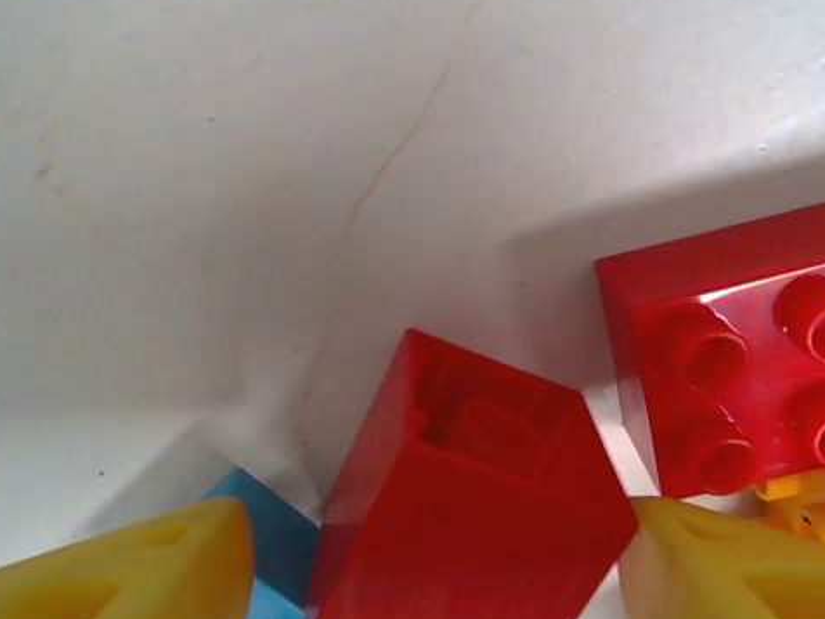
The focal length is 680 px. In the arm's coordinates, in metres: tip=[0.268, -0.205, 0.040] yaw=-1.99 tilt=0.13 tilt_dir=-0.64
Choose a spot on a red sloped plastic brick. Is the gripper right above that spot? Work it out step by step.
Red sloped plastic brick: at (458, 560)
Where the gripper would land: (435, 533)
Gap right in the picture ≈ 0.003 m
Gap up in the picture ≈ 0.003 m
Picture right, in the arm's axes = (cos(yaw), sin(yaw)) = (cos(-1.99), sin(-1.99)) = (-0.407, -0.913)
Picture up, in the arm's axes = (-sin(yaw), cos(yaw)) = (0.913, -0.407)
Move = gap right * picture right + gap up * picture up = 0.003 * (-0.407, -0.913) + 0.003 * (0.913, -0.407) = (0.002, -0.004) m
Target = tip + move = (0.268, -0.205) + (0.002, -0.004) = (0.270, -0.209) m
Length of the move = sqrt(0.002^2 + (-0.004)^2) = 0.004 m
Lined up (within 0.02 m)? 0.004 < 0.02, so yes
